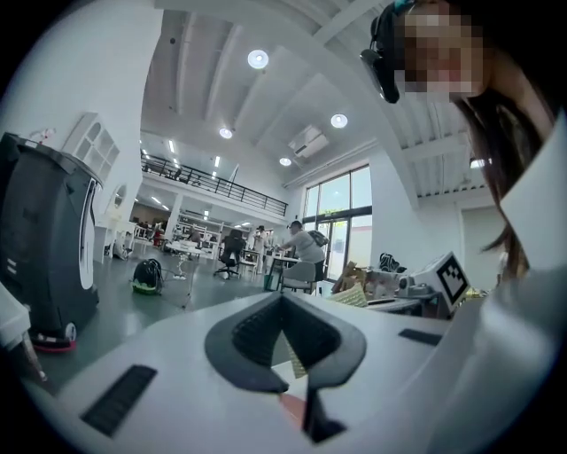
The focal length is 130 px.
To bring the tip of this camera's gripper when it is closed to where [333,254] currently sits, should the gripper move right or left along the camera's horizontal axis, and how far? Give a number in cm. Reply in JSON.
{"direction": "right", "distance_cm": 187.9}

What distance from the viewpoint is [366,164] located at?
400.3cm

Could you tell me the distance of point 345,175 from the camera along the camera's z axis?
15.760 ft

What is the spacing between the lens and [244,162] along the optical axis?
6011mm

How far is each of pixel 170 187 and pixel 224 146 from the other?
9.944 ft

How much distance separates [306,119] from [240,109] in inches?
104.60

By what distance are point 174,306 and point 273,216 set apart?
571.1cm

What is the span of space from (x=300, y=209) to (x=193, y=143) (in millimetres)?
5807

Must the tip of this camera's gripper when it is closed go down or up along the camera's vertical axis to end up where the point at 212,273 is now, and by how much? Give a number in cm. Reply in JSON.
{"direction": "down", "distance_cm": 109.0}

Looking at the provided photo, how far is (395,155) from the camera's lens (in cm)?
138.8

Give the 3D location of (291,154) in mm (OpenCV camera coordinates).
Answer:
(481, -3509, 6035)

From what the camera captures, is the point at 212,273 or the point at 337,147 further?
the point at 337,147

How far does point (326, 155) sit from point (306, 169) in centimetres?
117.2

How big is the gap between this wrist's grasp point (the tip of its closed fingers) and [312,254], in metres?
2.204

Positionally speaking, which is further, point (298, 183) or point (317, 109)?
point (298, 183)

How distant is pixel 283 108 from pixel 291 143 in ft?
4.452

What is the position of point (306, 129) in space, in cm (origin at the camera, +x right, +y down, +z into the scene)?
(90.5, -339.0, 403.0)

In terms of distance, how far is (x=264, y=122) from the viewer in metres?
4.738

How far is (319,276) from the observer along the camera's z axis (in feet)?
7.107

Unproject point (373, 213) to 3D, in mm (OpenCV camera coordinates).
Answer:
(2621, -375, 3336)

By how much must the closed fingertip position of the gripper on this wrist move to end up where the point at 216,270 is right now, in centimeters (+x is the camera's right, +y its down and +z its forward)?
(-173.3, 113.8, 315.4)

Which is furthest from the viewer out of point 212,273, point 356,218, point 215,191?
point 215,191

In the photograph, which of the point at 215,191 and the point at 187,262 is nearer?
the point at 187,262

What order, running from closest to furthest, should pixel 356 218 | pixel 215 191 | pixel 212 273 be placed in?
pixel 212 273, pixel 356 218, pixel 215 191

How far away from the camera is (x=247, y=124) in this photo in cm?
488.5

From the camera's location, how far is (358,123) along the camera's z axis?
3.523 m

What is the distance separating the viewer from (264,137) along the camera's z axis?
538.4 cm
